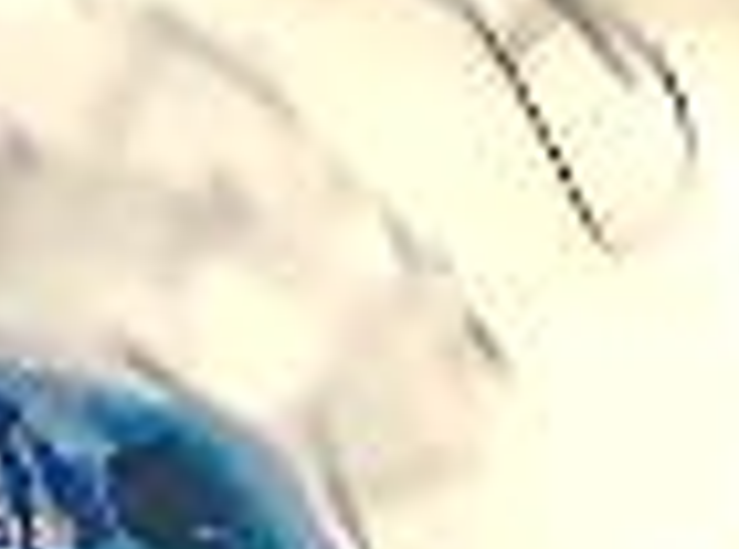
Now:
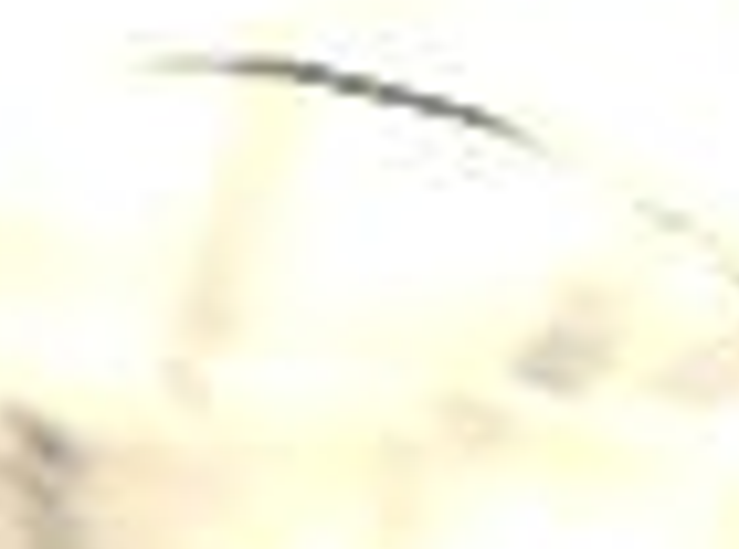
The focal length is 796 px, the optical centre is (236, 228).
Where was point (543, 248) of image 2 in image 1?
[268, 169]
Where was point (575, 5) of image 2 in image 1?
[301, 35]
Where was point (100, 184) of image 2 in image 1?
out of view
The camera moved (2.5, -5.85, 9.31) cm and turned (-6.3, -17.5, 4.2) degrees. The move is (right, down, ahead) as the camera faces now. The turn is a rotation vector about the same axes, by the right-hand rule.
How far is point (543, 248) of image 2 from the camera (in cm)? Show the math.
In image 1: (268, 169)
Lens distortion: too large to triangulate
Depth by eye ≈ 16.4 cm
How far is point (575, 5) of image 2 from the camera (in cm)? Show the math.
In image 1: (301, 35)
Lens distortion: too large to triangulate
Depth by eye ≈ 18.2 cm
